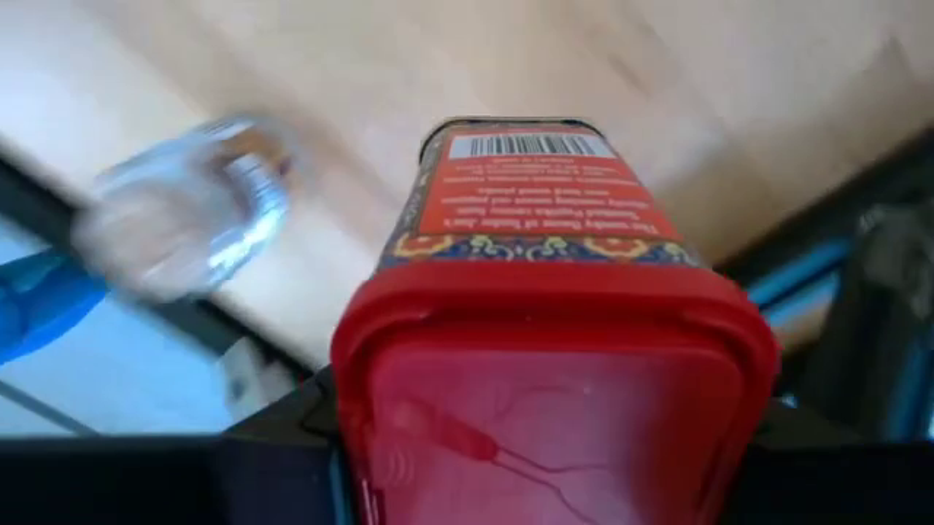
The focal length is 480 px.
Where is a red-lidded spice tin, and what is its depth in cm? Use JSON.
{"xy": [547, 306], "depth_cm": 4.6}
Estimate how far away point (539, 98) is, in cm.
15.1
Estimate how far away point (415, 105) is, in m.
0.15
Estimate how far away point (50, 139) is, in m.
0.17
